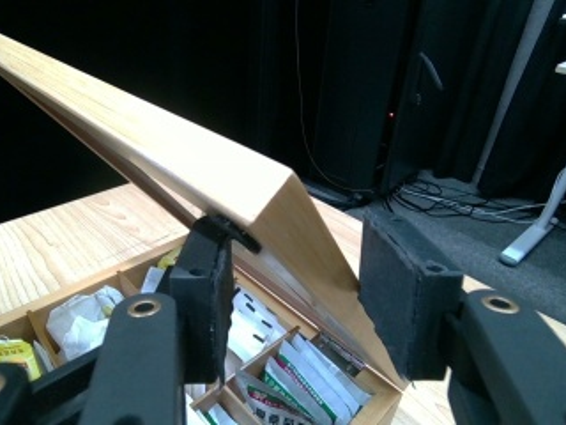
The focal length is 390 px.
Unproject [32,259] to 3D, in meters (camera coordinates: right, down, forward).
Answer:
(-0.285, 0.054, 0.423)

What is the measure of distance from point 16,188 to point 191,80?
0.620 metres

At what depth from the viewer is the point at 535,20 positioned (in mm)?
1686

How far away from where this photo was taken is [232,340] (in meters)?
0.282

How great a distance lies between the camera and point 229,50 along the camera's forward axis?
132.7cm

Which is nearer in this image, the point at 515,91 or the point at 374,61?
the point at 374,61

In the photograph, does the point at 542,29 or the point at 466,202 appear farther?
the point at 466,202

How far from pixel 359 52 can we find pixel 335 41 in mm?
111

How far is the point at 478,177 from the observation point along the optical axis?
6.845 feet

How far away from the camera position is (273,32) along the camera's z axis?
1393 mm

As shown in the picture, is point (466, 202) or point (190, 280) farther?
point (466, 202)

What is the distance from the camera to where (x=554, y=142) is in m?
1.832

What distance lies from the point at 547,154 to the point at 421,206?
2.033 feet

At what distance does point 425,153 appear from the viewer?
202.2cm

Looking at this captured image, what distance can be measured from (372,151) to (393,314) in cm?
166.7

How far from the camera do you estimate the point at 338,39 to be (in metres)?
1.537

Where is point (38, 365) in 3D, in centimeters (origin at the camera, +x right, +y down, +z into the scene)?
(-16.6, 10.4, 25.1)

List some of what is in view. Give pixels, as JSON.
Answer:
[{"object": "lid", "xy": [156, 154]}]
